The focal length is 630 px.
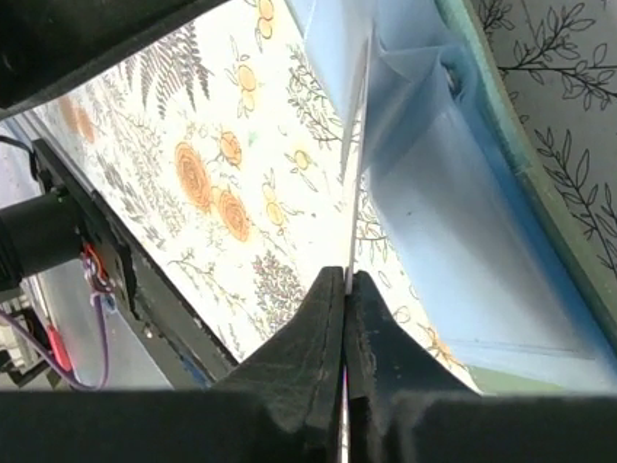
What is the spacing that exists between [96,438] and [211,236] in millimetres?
323

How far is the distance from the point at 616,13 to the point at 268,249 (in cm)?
20.3

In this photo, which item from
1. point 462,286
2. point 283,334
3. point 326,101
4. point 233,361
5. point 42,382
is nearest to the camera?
point 283,334

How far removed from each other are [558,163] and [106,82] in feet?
1.054

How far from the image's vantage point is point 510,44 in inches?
5.91

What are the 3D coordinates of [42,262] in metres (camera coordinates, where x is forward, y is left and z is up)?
(0.546, 0.222, -0.026)

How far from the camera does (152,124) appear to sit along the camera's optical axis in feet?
1.198

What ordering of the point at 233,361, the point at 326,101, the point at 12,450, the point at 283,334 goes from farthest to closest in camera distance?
the point at 233,361 → the point at 326,101 → the point at 283,334 → the point at 12,450

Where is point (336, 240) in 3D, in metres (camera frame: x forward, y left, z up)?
(0.249, -0.012, -0.004)

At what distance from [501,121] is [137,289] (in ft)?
1.400

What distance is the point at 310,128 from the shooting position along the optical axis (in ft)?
0.771

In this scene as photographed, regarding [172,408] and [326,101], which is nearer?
[172,408]

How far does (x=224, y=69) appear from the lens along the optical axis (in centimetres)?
27.2

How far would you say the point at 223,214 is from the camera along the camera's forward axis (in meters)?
0.330

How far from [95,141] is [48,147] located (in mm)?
151

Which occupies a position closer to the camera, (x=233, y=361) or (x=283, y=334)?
(x=283, y=334)

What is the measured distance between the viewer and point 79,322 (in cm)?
81.0

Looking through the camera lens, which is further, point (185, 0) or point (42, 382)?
point (42, 382)

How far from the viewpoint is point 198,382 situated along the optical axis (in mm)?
464

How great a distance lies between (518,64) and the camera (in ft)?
0.493

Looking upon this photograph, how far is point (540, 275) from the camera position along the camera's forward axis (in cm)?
14.8

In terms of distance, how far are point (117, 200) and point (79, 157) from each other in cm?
7.3

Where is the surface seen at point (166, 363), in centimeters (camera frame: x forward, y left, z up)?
(52.0, 11.3, -10.5)
